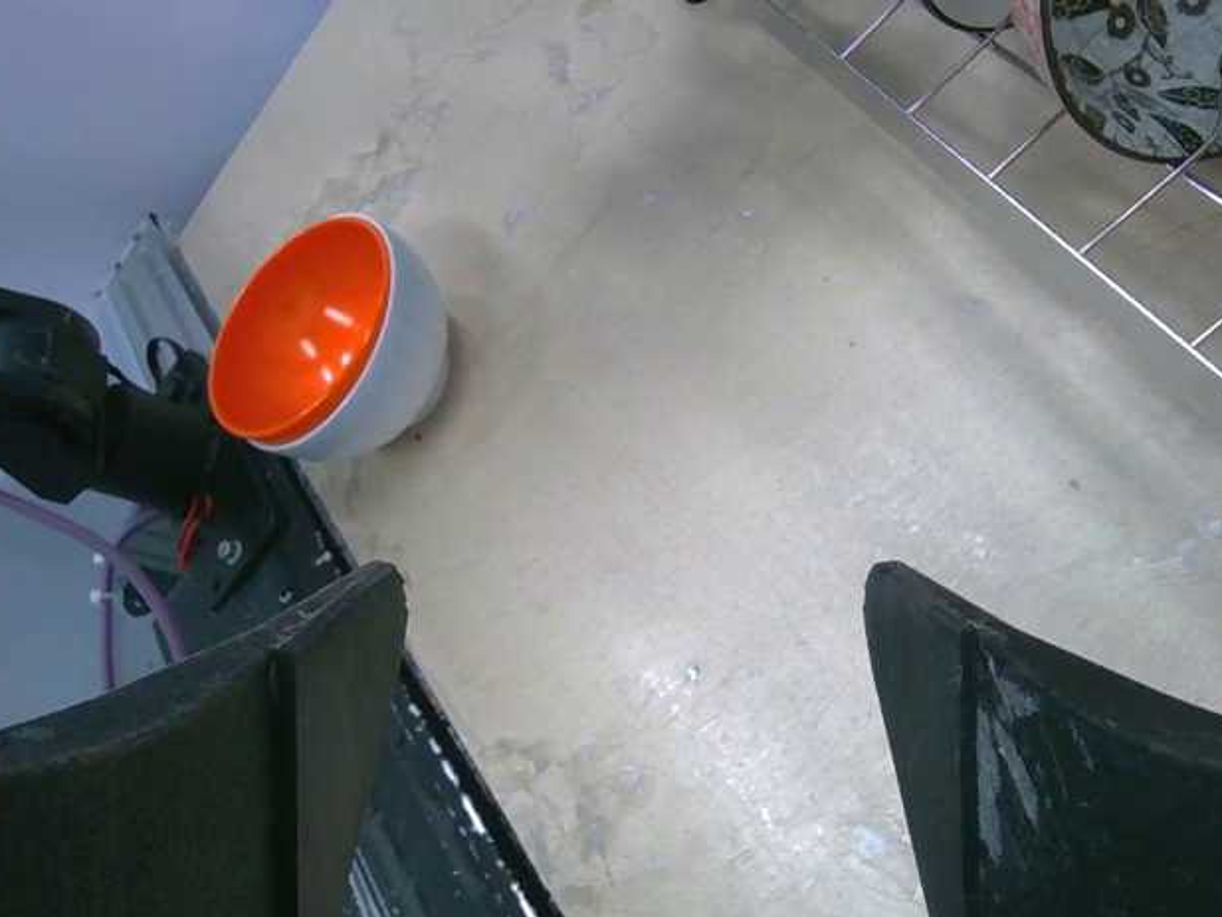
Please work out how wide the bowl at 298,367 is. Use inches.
Somewhere near 4.6 in.
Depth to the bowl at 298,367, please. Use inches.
16.9 in.
